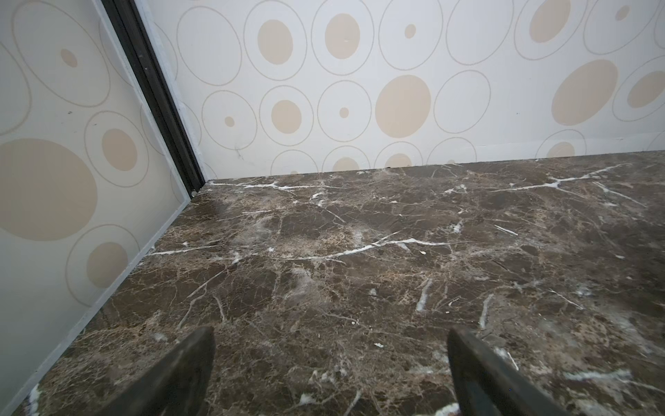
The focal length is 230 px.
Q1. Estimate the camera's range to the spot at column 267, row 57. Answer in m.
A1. 0.405

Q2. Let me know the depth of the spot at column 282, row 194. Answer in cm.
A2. 40.6

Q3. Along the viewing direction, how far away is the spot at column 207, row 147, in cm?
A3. 47.8

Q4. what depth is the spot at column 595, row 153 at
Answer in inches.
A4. 19.1

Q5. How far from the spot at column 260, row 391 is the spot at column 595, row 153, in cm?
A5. 72.0

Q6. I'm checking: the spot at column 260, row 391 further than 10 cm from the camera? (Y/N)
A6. Y

